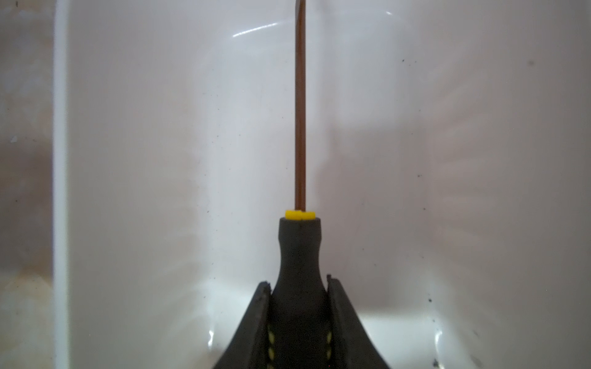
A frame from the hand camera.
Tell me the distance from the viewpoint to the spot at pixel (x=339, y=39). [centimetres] 12
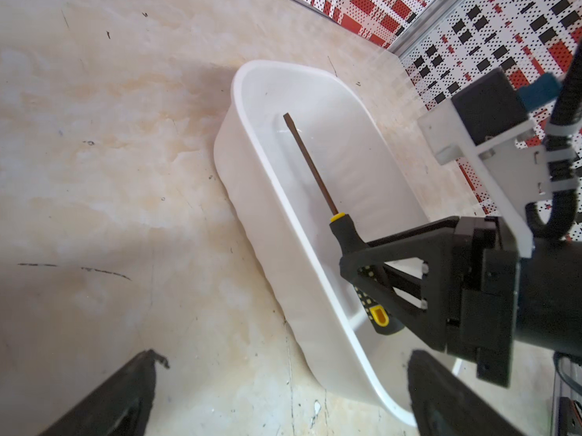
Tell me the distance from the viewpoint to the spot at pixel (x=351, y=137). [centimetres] 28
